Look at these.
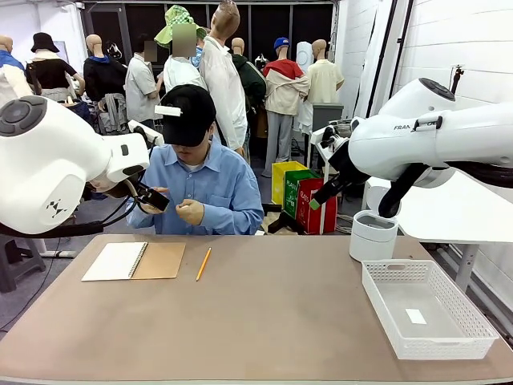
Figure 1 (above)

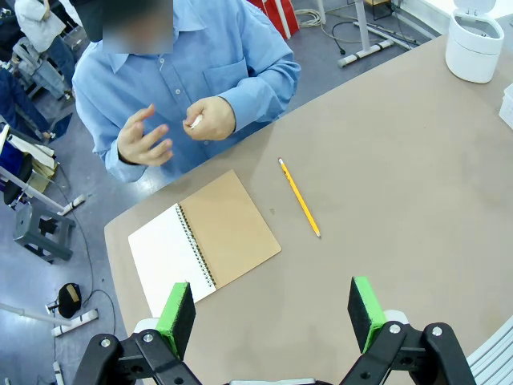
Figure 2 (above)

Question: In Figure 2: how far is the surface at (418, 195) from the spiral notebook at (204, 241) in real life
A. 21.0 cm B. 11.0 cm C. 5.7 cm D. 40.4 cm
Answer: D

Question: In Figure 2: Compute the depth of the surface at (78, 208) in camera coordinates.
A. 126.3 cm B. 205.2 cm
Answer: B

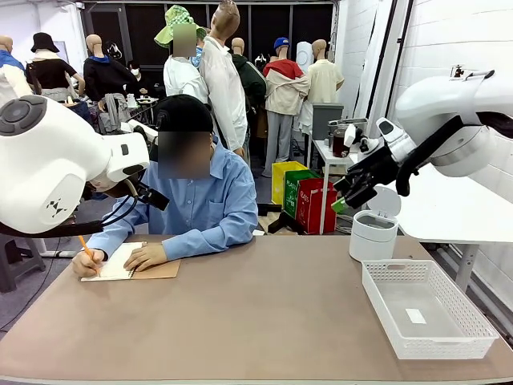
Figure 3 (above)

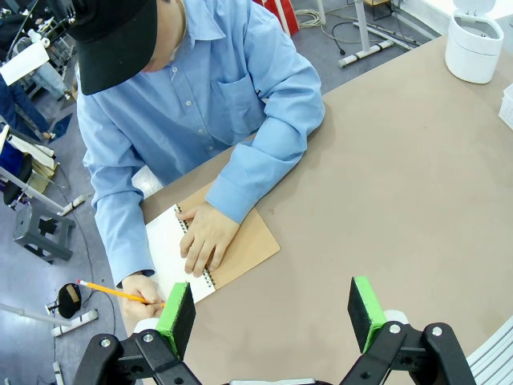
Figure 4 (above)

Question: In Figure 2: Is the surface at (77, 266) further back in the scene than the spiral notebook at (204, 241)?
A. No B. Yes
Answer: B

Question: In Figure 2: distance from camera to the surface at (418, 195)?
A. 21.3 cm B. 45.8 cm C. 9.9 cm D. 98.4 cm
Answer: B

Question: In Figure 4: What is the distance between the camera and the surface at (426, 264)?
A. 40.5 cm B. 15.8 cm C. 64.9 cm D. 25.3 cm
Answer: A

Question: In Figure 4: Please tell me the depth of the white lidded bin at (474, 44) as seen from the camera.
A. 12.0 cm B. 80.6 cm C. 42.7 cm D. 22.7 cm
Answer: C

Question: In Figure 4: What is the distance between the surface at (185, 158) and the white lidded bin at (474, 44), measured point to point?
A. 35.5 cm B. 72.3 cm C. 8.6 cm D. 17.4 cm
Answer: B

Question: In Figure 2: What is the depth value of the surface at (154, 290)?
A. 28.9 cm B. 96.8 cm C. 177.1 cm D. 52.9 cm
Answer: D

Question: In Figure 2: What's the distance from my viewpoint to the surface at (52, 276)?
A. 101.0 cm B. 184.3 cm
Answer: B

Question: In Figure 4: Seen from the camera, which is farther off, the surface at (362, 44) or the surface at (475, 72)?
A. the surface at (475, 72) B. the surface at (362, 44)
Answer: B

